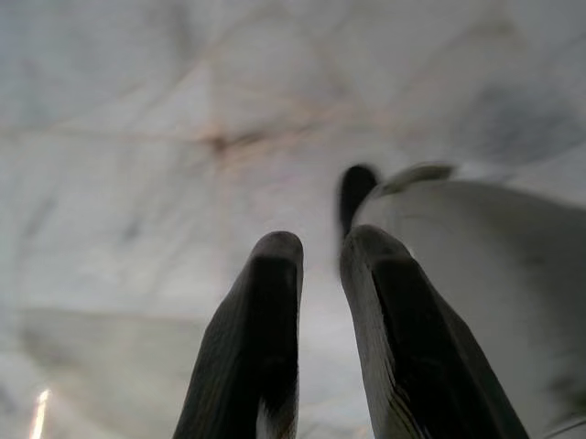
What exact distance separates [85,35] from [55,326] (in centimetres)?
62.6

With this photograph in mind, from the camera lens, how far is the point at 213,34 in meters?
0.615

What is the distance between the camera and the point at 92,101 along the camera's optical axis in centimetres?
76.7

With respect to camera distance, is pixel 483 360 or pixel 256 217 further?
pixel 256 217

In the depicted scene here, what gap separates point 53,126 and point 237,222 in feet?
1.658

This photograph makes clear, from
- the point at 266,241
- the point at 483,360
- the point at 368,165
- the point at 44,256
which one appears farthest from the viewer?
the point at 44,256

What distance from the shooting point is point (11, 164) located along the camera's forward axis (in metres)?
0.820

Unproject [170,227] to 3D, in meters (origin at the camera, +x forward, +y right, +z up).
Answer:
(0.657, -0.222, -0.016)

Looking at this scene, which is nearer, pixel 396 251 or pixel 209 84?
pixel 396 251

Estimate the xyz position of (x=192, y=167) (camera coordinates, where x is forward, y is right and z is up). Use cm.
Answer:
(64.1, -17.9, 8.7)

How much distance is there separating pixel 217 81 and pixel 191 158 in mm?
136

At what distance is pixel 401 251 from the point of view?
0.263 feet

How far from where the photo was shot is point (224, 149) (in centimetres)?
62.8

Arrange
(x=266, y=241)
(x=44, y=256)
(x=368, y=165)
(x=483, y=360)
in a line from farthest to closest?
(x=44, y=256)
(x=368, y=165)
(x=266, y=241)
(x=483, y=360)

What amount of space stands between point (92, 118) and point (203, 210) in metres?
0.342

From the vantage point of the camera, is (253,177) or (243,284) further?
(253,177)

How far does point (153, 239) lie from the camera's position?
669 millimetres

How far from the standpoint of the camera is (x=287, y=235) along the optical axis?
93mm

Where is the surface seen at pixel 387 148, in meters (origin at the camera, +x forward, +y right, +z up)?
(0.602, 0.148, 0.113)

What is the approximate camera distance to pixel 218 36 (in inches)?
24.13

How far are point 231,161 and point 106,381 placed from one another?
0.557 m

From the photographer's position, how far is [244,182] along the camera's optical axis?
2.067 ft

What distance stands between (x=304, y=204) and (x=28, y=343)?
68.8cm
